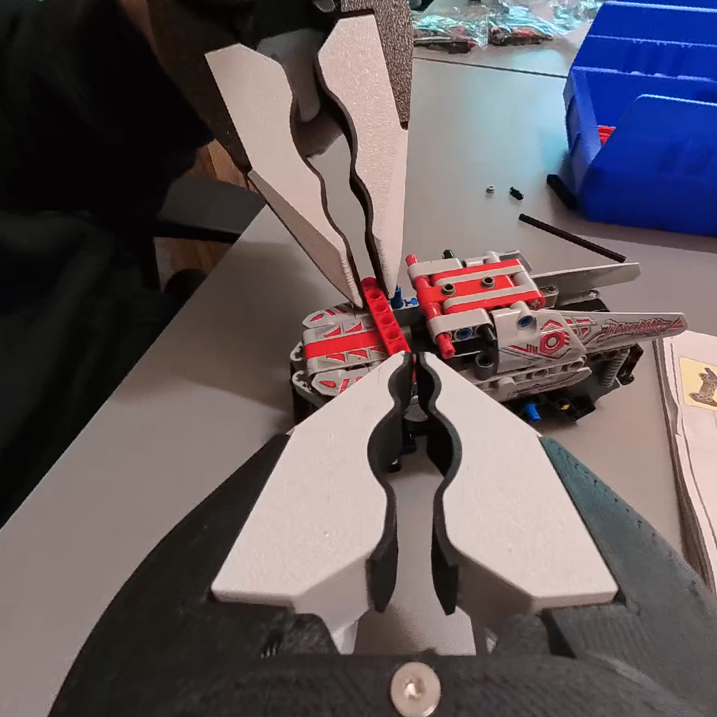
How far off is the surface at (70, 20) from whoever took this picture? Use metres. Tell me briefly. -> Looking through the camera, the surface at (70, 20) is about 0.274 m away.
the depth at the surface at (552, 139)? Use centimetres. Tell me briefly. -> The distance from the camera to the surface at (552, 139) is 47.6 cm.
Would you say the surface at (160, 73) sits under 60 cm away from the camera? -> yes
